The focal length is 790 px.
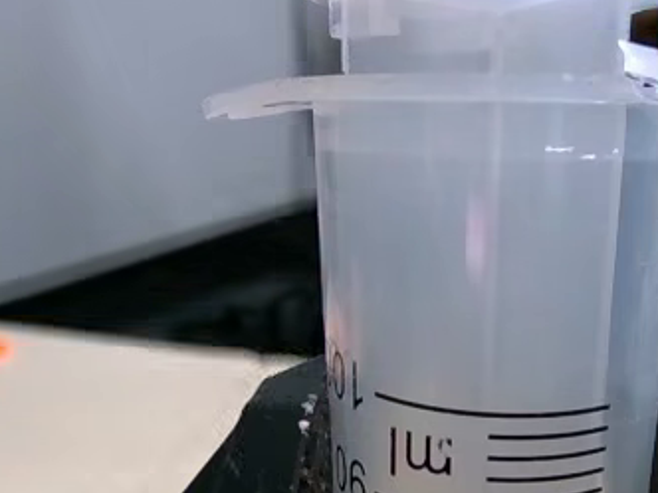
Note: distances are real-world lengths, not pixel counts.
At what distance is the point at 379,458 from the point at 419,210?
2.5cm

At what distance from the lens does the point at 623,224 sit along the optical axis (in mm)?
68

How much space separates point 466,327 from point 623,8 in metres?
0.032

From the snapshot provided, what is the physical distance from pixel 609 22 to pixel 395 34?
0.019 metres

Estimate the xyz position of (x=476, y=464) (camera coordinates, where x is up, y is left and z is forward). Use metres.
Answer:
(-0.020, -0.014, 0.070)

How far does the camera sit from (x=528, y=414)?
0.226 ft

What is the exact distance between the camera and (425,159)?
0.068 meters

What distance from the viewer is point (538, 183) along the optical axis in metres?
0.066

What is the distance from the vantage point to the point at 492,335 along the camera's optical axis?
6.8cm

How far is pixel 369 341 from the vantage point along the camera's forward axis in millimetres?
73

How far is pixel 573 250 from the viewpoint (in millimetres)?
67

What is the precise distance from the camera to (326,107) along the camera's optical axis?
75 millimetres

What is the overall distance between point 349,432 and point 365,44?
3.7 cm

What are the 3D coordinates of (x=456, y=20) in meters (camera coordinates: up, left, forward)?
(0.019, -0.011, 0.069)

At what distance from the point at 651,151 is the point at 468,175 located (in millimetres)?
17

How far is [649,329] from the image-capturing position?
0.072 meters

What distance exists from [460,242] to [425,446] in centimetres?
2.0

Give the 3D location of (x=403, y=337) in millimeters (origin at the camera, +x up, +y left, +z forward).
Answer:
(-8, -7, 71)
